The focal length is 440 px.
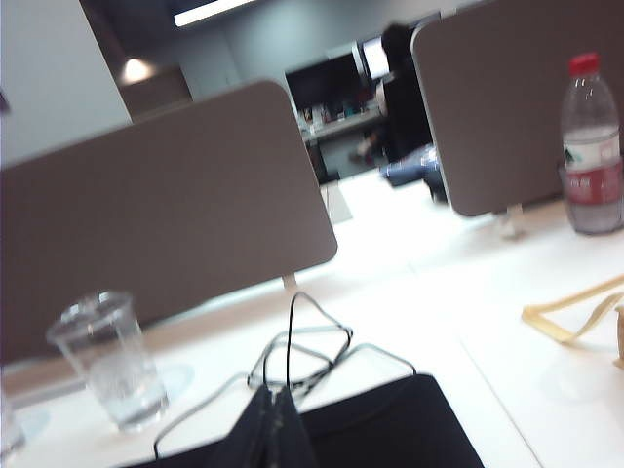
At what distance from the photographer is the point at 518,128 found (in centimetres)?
68.6

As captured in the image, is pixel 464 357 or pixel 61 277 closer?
pixel 464 357

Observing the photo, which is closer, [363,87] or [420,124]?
[420,124]

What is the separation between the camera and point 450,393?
0.413m

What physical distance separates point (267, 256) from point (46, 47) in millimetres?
1867

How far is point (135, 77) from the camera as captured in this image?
412.0 centimetres

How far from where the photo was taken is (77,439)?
0.535 metres

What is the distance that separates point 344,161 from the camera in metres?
4.008

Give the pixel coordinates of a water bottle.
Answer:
(592,146)

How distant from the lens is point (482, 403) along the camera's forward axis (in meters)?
0.390

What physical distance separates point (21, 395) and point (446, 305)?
660 mm

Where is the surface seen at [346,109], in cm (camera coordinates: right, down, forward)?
(26.8, -113.8, 410.8)

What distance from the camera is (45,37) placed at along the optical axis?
1952 millimetres

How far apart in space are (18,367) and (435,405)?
2.563 feet

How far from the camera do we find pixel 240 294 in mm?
802

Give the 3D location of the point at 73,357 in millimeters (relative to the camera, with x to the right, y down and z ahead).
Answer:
(-260, 133, 474)

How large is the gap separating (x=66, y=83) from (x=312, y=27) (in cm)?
267.3

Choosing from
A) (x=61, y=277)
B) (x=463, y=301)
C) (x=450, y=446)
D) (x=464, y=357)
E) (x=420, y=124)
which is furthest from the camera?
(x=420, y=124)
